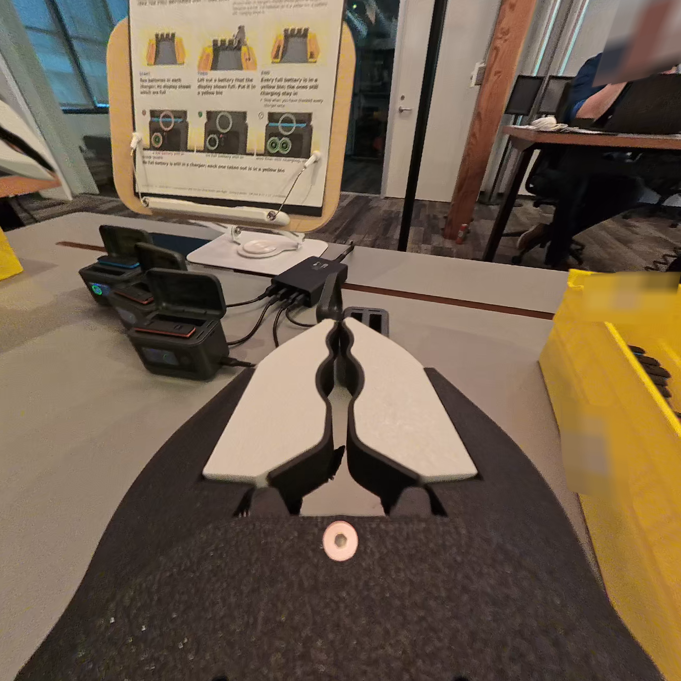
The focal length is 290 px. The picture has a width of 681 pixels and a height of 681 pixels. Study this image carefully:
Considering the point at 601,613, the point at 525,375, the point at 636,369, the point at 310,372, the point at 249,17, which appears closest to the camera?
the point at 601,613

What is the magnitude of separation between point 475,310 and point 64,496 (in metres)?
0.457

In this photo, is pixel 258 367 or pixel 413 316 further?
pixel 413 316

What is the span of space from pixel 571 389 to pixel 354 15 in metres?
4.665

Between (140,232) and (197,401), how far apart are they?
249 millimetres

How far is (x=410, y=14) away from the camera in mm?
2698

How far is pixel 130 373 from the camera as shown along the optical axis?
0.961ft

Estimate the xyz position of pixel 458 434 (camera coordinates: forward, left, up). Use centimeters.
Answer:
(7.3, -3.0, -2.4)

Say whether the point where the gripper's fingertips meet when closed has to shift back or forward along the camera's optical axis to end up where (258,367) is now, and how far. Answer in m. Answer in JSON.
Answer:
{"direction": "back", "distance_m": 0.049}

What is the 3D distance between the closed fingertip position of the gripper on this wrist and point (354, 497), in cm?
13.5

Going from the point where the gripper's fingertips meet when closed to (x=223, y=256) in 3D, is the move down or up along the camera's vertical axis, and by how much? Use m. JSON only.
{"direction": "up", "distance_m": 0.141}

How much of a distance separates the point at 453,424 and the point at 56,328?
18.29 inches

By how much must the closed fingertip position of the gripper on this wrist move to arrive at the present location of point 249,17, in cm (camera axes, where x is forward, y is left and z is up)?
(19.3, 10.7, 37.2)

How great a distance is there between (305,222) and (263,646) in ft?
1.285

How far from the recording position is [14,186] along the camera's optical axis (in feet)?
1.943

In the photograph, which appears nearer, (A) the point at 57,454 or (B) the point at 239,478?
(B) the point at 239,478

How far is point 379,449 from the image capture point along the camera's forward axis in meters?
0.069

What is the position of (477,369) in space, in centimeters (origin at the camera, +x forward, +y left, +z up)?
(30.7, -14.8, -3.1)

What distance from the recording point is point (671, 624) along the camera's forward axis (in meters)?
0.122

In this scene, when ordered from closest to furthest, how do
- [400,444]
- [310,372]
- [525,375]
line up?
[400,444] → [310,372] → [525,375]

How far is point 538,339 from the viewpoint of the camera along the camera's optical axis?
0.350 metres

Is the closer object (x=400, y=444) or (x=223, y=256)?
(x=400, y=444)

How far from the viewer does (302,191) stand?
36.3 centimetres

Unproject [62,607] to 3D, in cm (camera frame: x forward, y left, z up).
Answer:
(15.7, 15.3, -14.7)

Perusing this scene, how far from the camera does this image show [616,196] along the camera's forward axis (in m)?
1.677

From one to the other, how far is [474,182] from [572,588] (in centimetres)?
272.1

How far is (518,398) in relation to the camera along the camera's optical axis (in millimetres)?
278
